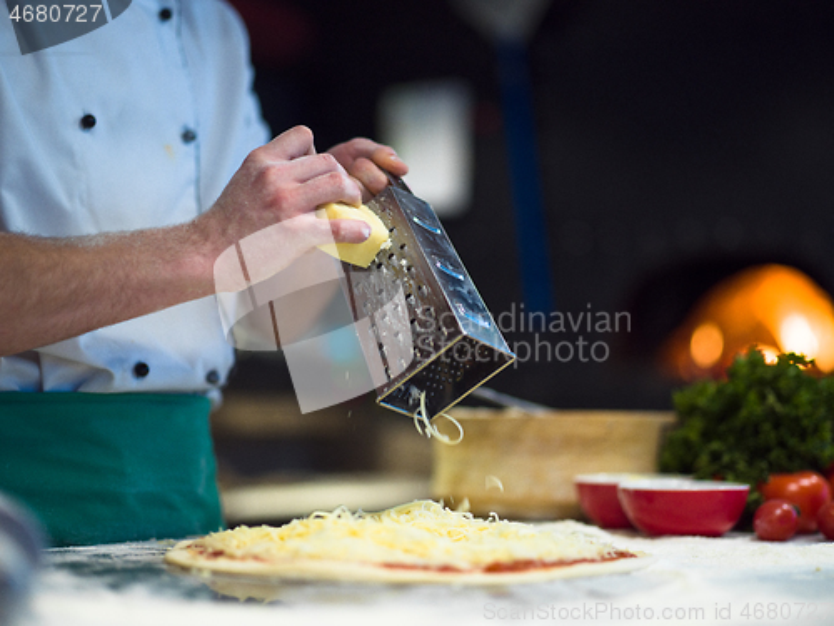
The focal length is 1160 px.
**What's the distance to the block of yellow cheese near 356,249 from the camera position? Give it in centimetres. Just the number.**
85.7

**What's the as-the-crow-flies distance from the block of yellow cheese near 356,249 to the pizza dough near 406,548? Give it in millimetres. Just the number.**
220

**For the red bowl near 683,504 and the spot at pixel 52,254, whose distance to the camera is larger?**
red bowl near 683,504

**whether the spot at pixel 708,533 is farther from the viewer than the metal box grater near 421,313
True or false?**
true

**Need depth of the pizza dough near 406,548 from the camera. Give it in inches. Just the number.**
31.5

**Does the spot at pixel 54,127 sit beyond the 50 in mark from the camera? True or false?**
false

